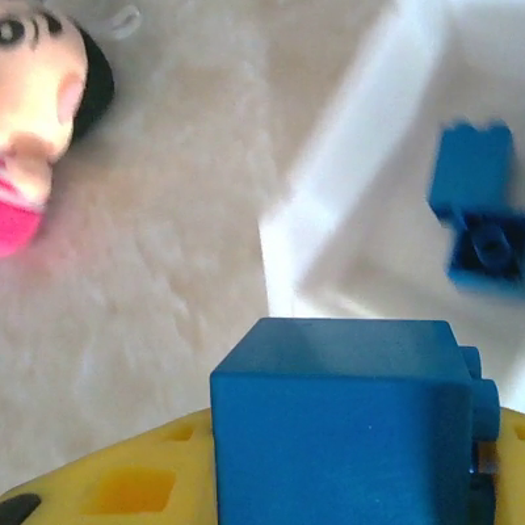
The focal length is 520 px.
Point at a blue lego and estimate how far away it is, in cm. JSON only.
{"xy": [349, 421], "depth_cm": 7.3}
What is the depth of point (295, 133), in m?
0.31
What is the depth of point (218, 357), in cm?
29.2
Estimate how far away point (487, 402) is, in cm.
8.0
